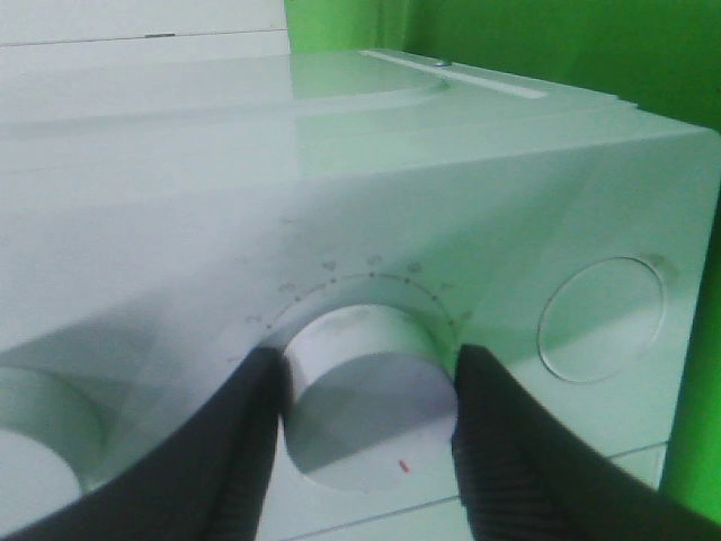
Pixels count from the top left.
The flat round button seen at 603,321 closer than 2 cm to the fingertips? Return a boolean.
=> false
